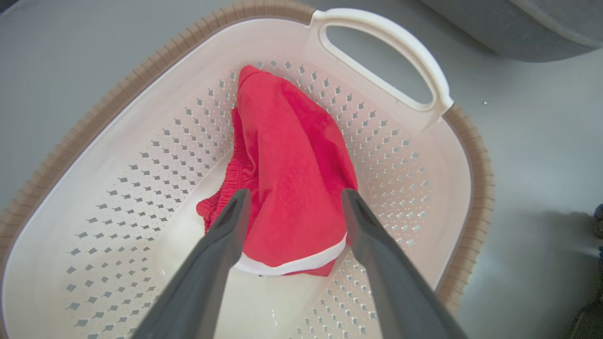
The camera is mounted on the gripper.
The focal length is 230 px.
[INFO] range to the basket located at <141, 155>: 20.6 cm
